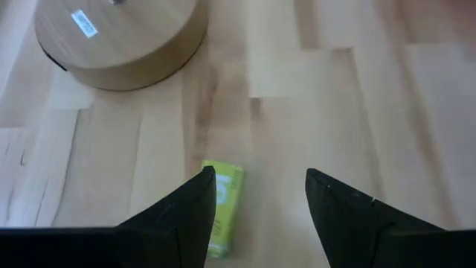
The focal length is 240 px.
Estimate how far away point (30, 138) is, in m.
0.23
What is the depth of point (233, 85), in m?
0.23
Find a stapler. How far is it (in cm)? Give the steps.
Position in the image: (223, 210)
Endpoints: (223, 163), (228, 253)
Apparent size = √((228 − 223)² + (253 − 163)²) = 90 px
Real size ≈ 6.1 cm
Distance = focal length × real size ÷ apparent size = 240 × 6.1 ÷ 90 = 16.3 cm
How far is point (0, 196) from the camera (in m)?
0.21
